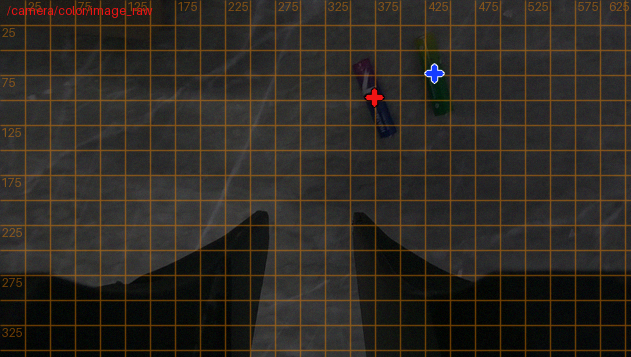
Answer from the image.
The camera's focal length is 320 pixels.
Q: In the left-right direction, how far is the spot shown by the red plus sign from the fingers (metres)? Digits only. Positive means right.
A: 0.034
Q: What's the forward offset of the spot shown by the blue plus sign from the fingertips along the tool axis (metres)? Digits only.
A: 0.069
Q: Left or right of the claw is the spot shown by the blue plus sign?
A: right
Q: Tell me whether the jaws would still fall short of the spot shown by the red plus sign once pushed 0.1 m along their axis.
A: No
